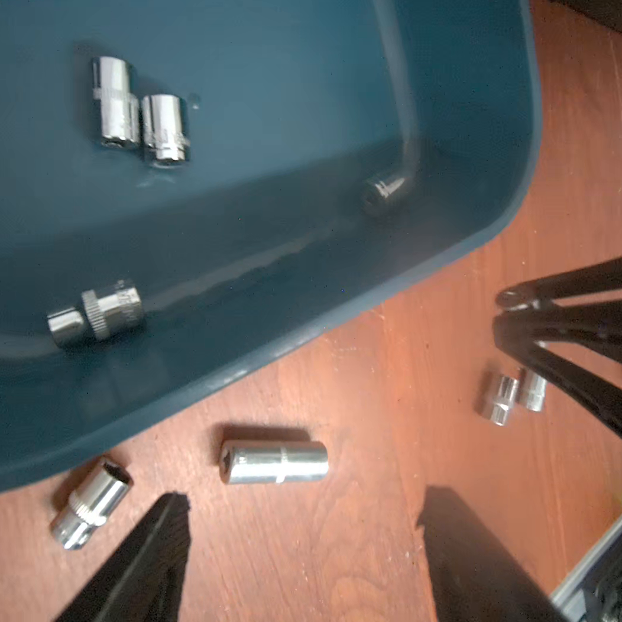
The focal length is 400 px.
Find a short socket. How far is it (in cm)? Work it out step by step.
Position in the image: (91, 502)
Opposite edges: (73, 490), (106, 519)
Size in pixels = √((106 - 73)² + (519 - 490)²) = 44 px
True size ≈ 1.5 cm
Depth = focal length × true size / size in pixels = 400 × 1.5 / 44 = 13.6 cm
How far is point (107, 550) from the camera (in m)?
0.156
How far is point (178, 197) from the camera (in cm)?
15.8
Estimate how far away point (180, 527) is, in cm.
8.7
